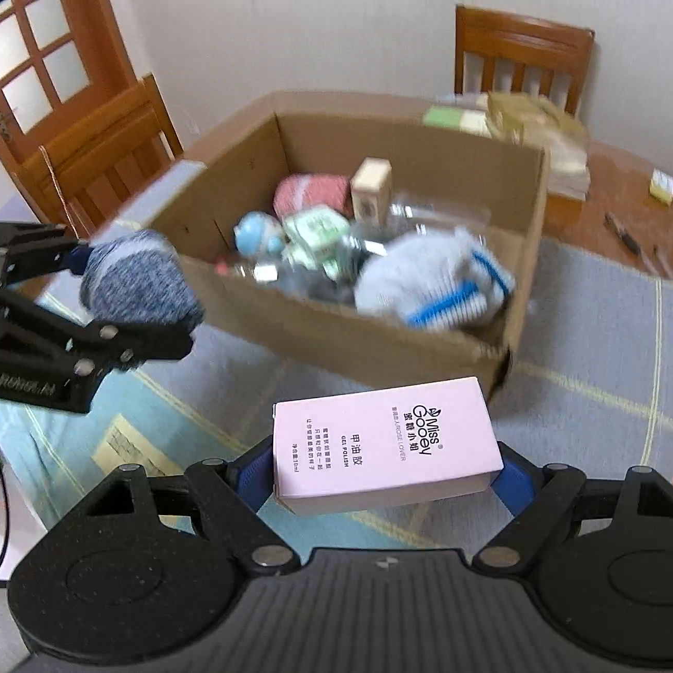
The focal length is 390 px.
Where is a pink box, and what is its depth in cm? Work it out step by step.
Position in the image: (393, 447)
Edge pixels: (274, 462), (493, 433)
Apparent span = √((493 - 274)² + (462 - 433)²) = 221 px
True span ≈ 7.0 cm
Depth = focal length · true span / apparent span = 390 · 7.0 / 221 = 12.4 cm
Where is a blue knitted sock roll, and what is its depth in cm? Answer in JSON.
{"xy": [140, 258], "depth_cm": 13.6}
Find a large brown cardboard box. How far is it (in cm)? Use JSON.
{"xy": [286, 134], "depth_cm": 36.1}
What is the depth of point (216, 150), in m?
0.524
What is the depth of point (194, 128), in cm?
153.0
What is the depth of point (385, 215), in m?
0.323
